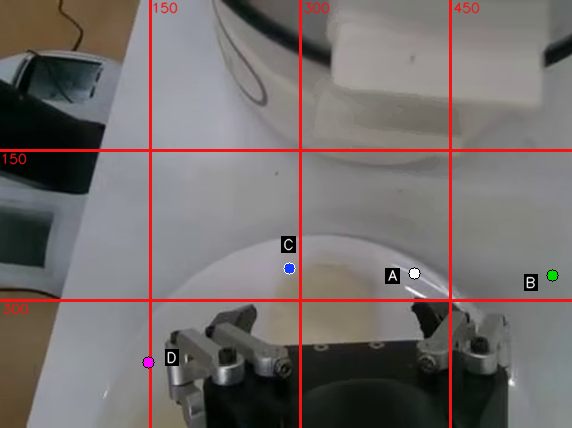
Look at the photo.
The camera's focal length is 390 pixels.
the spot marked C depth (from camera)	30.1 cm
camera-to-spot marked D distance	28.6 cm
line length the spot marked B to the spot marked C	22.6 cm
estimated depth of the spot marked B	31.2 cm
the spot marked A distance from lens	29.6 cm
